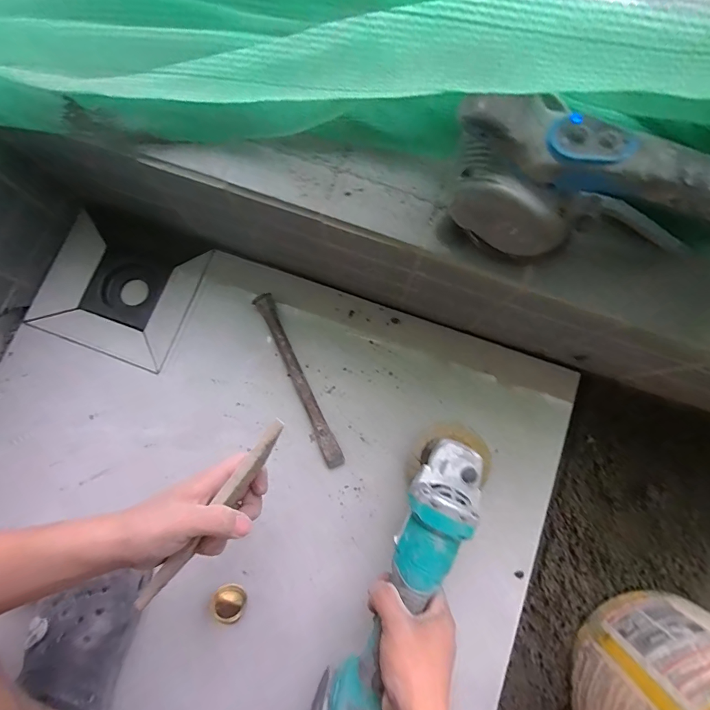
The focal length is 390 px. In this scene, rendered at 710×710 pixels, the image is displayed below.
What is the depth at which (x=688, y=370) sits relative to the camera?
41.5cm

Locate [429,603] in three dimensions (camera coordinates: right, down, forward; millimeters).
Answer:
(74, 247, 391)

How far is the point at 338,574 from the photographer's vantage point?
481 millimetres

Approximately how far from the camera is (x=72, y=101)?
339mm

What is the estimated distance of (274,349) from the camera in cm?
53.3

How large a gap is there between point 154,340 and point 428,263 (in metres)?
0.387

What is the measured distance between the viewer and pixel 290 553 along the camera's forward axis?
1.621 ft

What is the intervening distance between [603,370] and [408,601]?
0.362 meters

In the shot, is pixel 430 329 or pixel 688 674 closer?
pixel 688 674

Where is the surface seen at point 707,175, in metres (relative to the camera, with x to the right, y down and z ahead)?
(0.236, -0.120, 0.263)

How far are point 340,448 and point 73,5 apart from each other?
0.480 meters

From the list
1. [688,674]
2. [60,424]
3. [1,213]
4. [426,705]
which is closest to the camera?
[426,705]

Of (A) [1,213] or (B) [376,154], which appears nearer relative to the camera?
(B) [376,154]

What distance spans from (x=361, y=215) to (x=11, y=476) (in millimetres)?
540

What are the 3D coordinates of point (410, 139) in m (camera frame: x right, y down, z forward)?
(0.054, -0.209, 0.381)

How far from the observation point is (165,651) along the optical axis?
1.519 ft

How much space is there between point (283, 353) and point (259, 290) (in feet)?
0.327

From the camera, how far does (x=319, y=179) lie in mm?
380

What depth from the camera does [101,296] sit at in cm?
55.8

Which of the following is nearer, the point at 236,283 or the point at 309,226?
the point at 309,226

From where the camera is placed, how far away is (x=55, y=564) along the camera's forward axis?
305 millimetres

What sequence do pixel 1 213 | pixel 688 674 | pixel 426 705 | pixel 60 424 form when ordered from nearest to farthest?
pixel 426 705, pixel 688 674, pixel 1 213, pixel 60 424

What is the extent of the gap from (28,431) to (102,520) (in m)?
0.297
